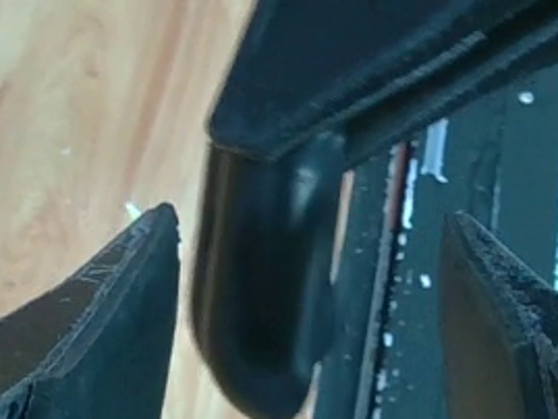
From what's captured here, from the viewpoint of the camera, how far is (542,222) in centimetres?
57.7

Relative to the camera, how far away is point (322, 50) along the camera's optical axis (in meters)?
0.151

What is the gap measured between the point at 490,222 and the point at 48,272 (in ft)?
0.892

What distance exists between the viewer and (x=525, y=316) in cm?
10.0

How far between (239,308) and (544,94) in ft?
1.594

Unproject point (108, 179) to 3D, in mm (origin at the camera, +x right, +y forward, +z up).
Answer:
(-85, 458, 16)

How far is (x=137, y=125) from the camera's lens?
47.0 cm

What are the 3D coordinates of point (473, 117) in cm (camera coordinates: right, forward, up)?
(12.6, 57.0, 6.0)

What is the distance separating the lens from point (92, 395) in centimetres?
8.9

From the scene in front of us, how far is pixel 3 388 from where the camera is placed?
0.080m

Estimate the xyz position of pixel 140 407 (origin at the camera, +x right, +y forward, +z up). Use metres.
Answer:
(-0.017, 0.113, -0.024)

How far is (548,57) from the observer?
158 millimetres

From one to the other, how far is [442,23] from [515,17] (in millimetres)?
17

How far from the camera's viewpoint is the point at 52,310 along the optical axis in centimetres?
10.2

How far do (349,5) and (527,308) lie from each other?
0.070m

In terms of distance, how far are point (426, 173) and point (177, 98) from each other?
6.42 inches

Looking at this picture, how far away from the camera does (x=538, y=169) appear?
1.913 feet

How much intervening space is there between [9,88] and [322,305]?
327 mm
